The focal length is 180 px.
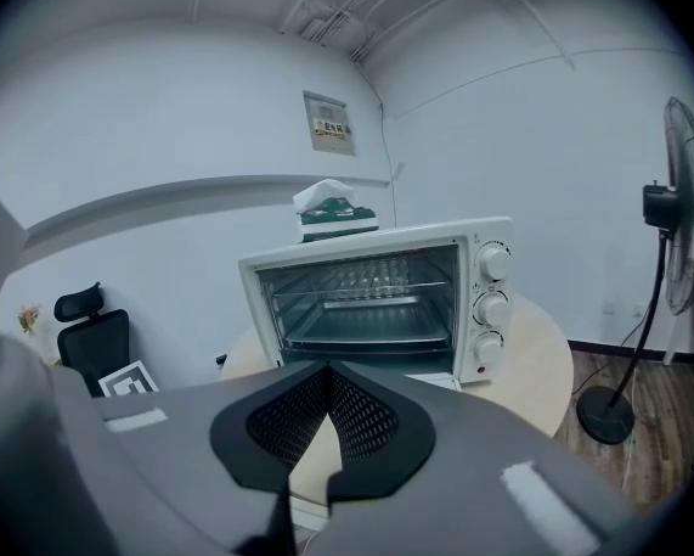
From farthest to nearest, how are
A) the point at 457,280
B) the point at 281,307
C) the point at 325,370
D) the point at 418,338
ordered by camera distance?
the point at 281,307 → the point at 418,338 → the point at 457,280 → the point at 325,370

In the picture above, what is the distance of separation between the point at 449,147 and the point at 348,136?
841 mm

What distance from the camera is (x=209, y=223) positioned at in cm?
87.4

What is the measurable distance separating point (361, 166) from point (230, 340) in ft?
5.385

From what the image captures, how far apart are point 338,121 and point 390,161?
2.103 ft

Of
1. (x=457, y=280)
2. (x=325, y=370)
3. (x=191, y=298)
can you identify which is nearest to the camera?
(x=325, y=370)

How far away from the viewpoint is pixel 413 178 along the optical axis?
1517mm

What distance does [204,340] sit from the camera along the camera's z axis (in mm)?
894

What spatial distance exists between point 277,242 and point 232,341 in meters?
0.707

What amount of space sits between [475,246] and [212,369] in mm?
1381

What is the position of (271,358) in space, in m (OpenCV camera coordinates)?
(-0.147, 0.160, 0.330)

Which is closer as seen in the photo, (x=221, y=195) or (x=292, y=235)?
(x=221, y=195)

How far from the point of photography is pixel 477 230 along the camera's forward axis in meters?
0.197

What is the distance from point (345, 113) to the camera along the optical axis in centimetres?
129.5

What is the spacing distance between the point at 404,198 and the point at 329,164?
80.2 cm

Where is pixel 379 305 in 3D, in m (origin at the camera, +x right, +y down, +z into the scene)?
(0.088, 0.075, 0.488)

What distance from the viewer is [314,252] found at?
0.250 m

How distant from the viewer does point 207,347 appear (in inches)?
35.59

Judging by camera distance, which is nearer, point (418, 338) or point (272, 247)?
point (418, 338)

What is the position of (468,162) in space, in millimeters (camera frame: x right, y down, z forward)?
(958, -880, 1150)

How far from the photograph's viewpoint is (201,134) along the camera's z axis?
66.0 cm

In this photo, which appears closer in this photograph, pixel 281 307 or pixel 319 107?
pixel 281 307

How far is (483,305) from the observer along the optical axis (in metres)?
0.213
